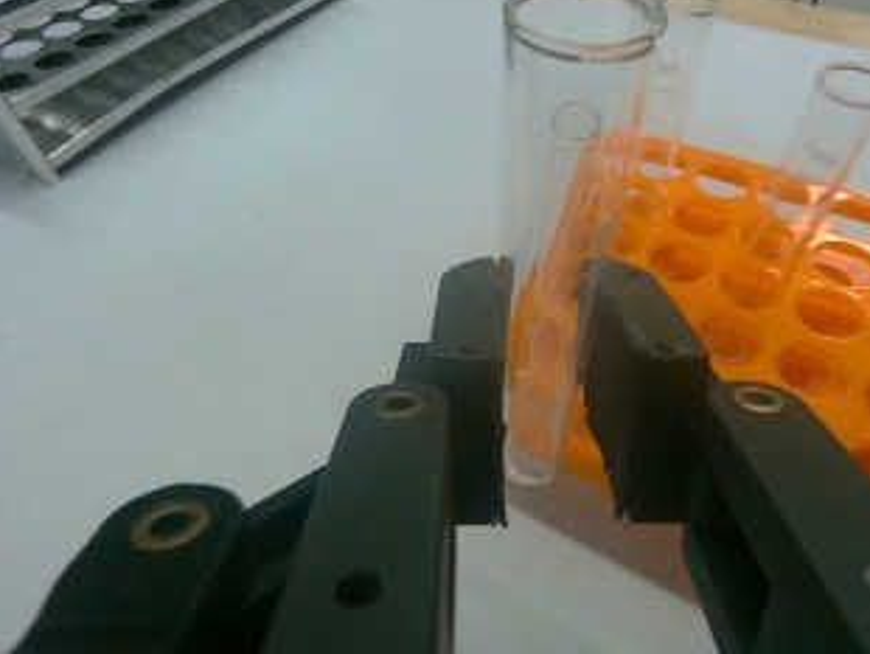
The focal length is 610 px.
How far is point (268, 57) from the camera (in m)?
0.380
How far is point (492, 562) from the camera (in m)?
0.178
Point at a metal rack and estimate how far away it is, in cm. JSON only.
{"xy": [37, 57], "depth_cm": 28.3}
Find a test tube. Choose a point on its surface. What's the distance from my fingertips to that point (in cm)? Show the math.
Where the fingertips would meet: pixel (546, 352), depth ≈ 11.2 cm
Test tube: pixel (851, 96), depth ≈ 12.5 cm
Forward = object depth - fingertip depth = 12.5 - 11.2 = 1.3 cm
Right of the fingertips ≈ 6.4 cm
Down from the fingertips ≈ -5.2 cm
Distance = sqrt(forward^2 + right^2 + down^2) = sqrt(1.3^2 + 6.4^2 + (-5.2)^2) = 8.3 cm
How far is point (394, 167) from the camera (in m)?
0.303
